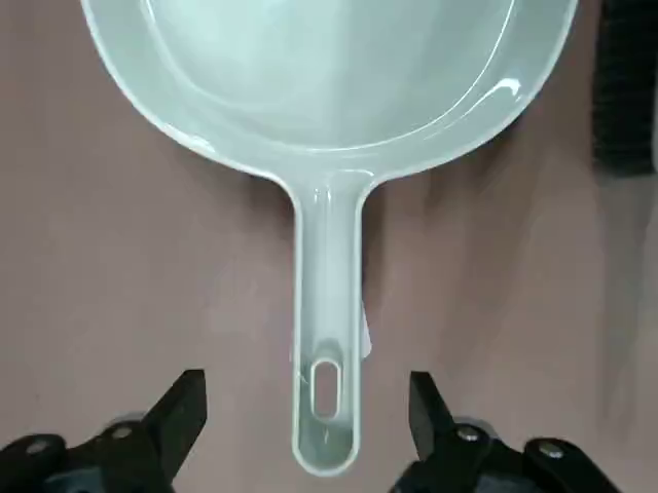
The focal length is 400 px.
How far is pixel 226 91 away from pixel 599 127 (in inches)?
8.27

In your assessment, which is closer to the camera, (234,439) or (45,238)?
(45,238)

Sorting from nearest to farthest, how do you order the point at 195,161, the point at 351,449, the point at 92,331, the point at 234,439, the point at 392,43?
1. the point at 351,449
2. the point at 392,43
3. the point at 195,161
4. the point at 92,331
5. the point at 234,439

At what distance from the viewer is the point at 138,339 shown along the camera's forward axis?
0.844 ft

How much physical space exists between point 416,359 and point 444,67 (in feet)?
0.582

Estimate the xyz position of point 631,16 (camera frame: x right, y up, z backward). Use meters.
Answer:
(0.156, 0.122, -0.206)

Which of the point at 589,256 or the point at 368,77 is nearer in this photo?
the point at 368,77

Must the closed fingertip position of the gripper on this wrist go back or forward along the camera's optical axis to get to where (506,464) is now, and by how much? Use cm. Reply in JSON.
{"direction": "back", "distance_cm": 6.1}

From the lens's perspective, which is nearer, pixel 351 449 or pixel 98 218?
pixel 351 449

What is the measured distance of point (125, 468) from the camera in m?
0.080

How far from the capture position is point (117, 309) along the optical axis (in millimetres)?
252

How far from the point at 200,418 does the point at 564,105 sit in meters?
0.244

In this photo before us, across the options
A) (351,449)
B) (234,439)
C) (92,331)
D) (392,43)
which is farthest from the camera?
(234,439)

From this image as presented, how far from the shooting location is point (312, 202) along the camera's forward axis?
0.575 ft

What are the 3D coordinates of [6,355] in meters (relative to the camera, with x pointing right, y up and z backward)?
(-0.212, -0.068, -0.259)

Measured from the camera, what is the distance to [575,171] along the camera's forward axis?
0.234 m

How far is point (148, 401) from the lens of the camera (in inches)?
10.59

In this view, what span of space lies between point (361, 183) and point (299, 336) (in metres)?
0.074

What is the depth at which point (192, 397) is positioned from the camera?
0.130 meters

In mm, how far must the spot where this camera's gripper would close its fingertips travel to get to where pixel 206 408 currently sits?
39

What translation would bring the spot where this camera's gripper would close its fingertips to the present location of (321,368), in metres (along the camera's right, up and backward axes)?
(0.004, -0.006, -0.038)

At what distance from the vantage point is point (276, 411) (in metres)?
0.272

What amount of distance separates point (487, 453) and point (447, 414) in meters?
0.018

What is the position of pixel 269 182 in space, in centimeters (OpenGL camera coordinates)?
(-3.6, 4.1, -23.3)

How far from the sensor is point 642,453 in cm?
28.6

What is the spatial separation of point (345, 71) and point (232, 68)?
5.9 cm

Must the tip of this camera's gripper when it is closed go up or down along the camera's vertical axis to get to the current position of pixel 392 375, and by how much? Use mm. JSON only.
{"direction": "down", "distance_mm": 32}
